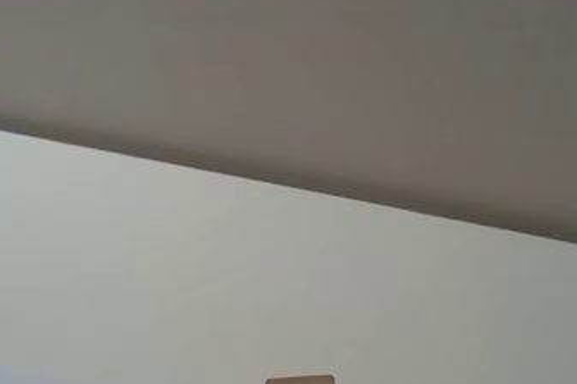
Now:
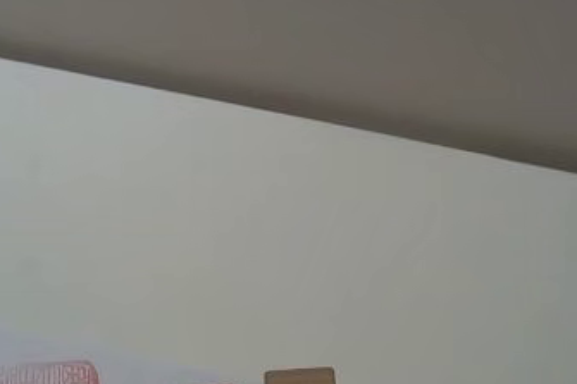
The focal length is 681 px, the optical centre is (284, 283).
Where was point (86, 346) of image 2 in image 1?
[67, 383]
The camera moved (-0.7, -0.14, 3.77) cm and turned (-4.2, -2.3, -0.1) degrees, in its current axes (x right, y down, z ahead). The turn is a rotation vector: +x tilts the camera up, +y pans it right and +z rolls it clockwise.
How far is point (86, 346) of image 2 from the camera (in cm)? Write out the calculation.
Same point in image 1: (67, 383)
Lens distortion: small
With the camera's turn undone = (67, 383) rotated by (4.2, 2.3, 0.1) degrees = (98, 331)
Shift in y = 331 − 346 = -15 px
Pixels from centre = 331 − 283 = 48 px
Depth = (focal length × move down − pixels from centre × move ahead) ÷ shift = (681 × (-0.14) − 48 × 3.77) ÷ (-15) = (-95.34 − 180.96) ÷ (-15) = -276.3 ÷ (-15) = 18.4 cm
